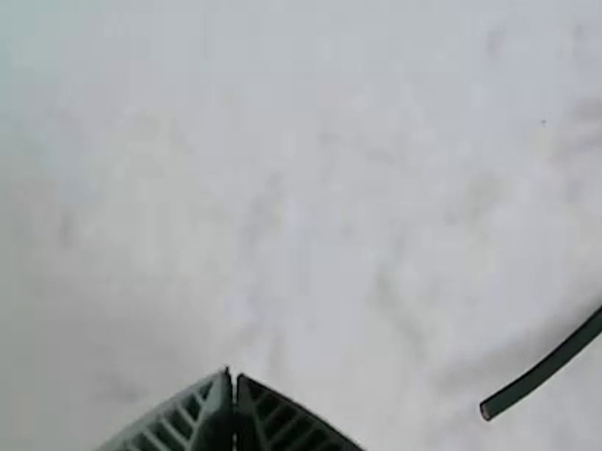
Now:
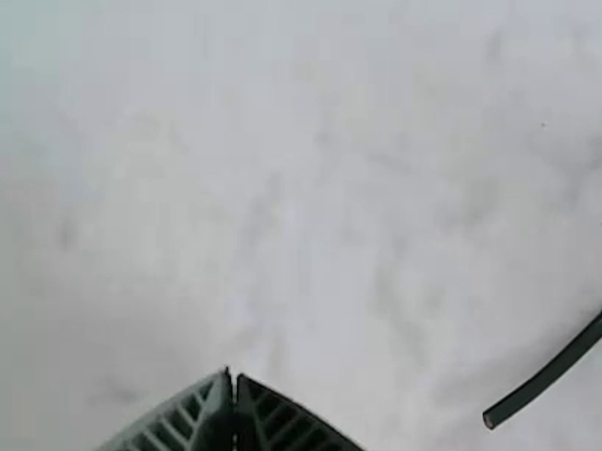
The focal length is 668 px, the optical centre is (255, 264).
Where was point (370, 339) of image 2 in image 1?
[369, 337]
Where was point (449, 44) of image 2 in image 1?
[447, 42]
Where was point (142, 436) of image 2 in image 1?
on the gripper
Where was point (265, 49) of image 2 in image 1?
[264, 49]
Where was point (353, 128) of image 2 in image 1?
[352, 127]
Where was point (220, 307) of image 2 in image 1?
[219, 305]
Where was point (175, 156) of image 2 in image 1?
[175, 156]
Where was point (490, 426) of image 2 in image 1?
[487, 418]
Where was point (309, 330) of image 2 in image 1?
[309, 328]
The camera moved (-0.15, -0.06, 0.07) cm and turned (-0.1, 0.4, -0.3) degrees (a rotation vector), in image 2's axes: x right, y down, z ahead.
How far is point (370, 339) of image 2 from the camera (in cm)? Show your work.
Match in image 1: (369, 337)
Lens distortion: small
With the camera's turn undone = (369, 337) rotated by (0.1, -0.4, 0.3) degrees = (364, 336)
Parallax in x = 364 - 370 = -6 px, too small to triangulate
Estimated depth ≈ 16.4 cm
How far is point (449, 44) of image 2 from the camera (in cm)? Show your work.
Match in image 1: (447, 42)
Lens distortion: small
With the camera's turn undone = (447, 42) rotated by (0.1, -0.4, 0.3) degrees = (443, 42)
Parallax in x = 443 - 449 = -6 px, too small to triangulate
Estimated depth ≈ 17.9 cm
